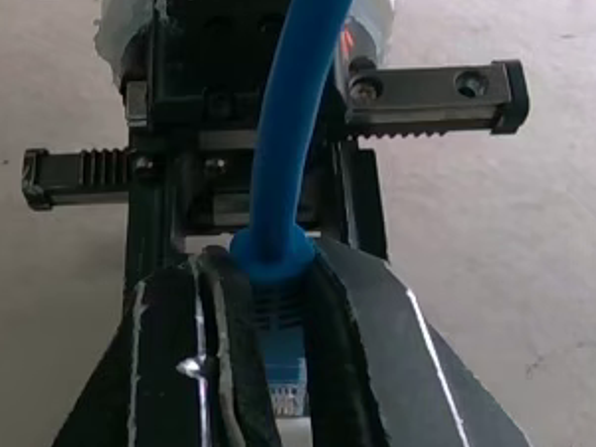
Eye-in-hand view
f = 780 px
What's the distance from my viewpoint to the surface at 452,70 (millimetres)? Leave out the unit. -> 157
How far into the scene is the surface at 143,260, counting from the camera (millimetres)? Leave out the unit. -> 144
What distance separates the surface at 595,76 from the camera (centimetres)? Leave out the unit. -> 24.6
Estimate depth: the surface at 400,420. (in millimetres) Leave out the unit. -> 65
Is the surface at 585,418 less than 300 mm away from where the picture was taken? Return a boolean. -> True
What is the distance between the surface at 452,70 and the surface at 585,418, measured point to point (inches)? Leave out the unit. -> 2.8
